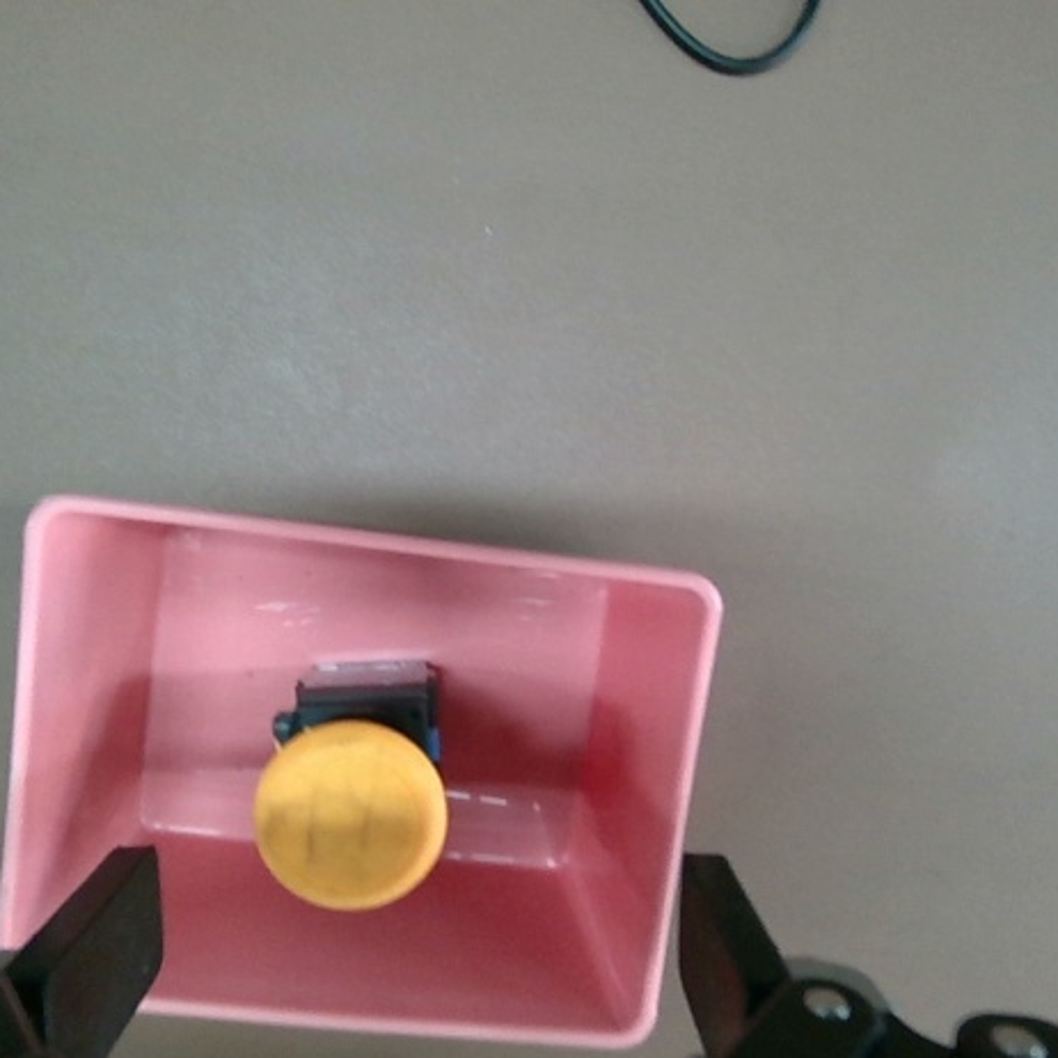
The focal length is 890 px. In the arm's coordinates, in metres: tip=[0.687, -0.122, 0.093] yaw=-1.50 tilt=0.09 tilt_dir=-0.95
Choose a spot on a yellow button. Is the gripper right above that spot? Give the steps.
Yellow button: at (351, 800)
Where the gripper would land: (426, 840)
Offset right in the image ~ -0.014 m
Offset up in the image ~ 0.010 m
Image right, in the arm's axes = (cos(yaw), sin(yaw)) = (cos(-1.50), sin(-1.50)) = (0.071, -0.997)
Image up, in the arm's axes = (-sin(yaw), cos(yaw)) = (0.997, 0.071)
Move = offset right * image right + offset up * image up = -0.014 * (0.071, -0.997) + 0.010 * (0.997, 0.071) = (0.009, 0.015) m
Target = tip + move = (0.687, -0.122) + (0.009, 0.015) = (0.696, -0.107) m
Distance to move = sqrt(0.009**2 + 0.015**2) = 0.017 m
Lined up (within 0.02 m)? 0.017 < 0.02, so yes
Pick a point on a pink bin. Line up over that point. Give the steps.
Pink bin: at (172, 624)
Where the gripper would land: (426, 840)
Offset right in the image ~ -0.070 m
Offset up in the image ~ 0.035 m
Image right, in the arm's axes = (cos(yaw), sin(yaw)) = (cos(-1.50), sin(-1.50)) = (0.071, -0.997)
Image up, in the arm's axes = (-sin(yaw), cos(yaw)) = (0.997, 0.071)
Move = offset right * image right + offset up * image up = -0.070 * (0.071, -0.997) + 0.035 * (0.997, 0.071) = (0.030, 0.072) m
Target = tip + move = (0.687, -0.122) + (0.030, 0.072) = (0.717, -0.050) m
Distance to move = sqrt(0.030**2 + 0.072**2) = 0.078 m
Lined up before moving (within 0.02 m)? 0.078 >= 0.02, so no
